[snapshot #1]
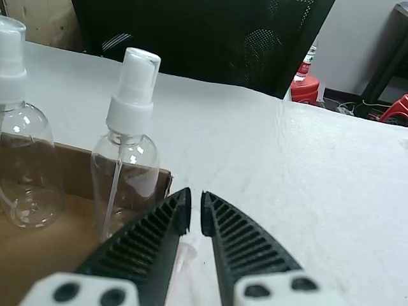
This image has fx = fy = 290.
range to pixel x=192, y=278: 8.7 inches
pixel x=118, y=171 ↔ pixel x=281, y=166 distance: 8.5 inches
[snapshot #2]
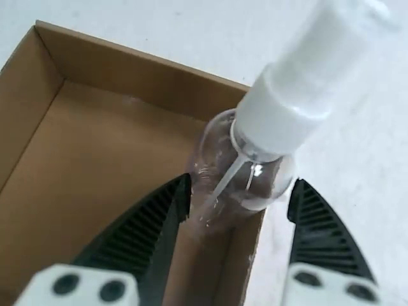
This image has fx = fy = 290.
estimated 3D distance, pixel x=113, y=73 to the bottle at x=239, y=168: 5.2 inches
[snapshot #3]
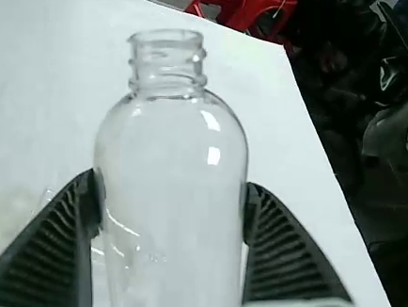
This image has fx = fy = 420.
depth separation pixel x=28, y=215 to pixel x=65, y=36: 4.0 inches
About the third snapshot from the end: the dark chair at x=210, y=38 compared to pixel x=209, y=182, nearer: Pixel x=209, y=182
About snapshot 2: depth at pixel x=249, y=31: 10.1 inches
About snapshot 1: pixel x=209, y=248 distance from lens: 9.5 inches
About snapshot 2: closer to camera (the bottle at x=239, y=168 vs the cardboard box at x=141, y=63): The bottle
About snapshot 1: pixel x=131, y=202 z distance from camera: 7.0 inches
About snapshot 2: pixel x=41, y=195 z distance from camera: 7.6 inches
